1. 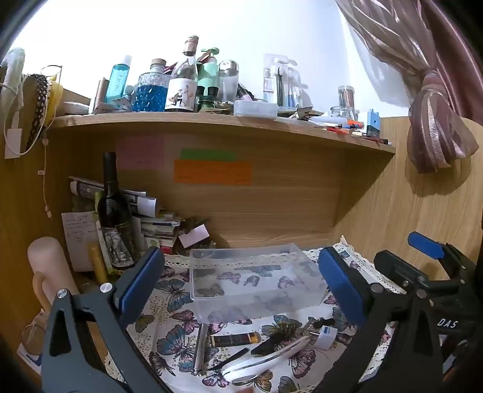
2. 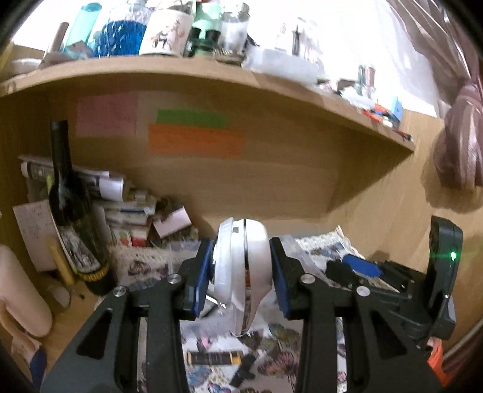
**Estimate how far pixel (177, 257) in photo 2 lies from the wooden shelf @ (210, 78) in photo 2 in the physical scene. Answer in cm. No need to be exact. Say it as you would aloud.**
thirty-one centimetres

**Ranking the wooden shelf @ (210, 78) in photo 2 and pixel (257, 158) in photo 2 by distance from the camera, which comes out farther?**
pixel (257, 158) in photo 2

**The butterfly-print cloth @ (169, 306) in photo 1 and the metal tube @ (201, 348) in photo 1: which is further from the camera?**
the butterfly-print cloth

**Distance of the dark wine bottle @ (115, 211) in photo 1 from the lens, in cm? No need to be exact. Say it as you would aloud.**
twenty-eight centimetres

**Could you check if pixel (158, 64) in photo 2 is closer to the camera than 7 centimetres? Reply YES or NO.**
NO

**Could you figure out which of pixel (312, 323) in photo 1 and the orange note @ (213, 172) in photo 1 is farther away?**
the orange note @ (213, 172) in photo 1

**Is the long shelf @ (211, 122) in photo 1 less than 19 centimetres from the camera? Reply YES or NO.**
NO

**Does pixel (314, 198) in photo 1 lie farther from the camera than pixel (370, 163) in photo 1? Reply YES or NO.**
YES

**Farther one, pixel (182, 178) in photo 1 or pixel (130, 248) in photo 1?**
pixel (182, 178) in photo 1

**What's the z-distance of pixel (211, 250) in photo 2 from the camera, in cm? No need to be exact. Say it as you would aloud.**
ten centimetres

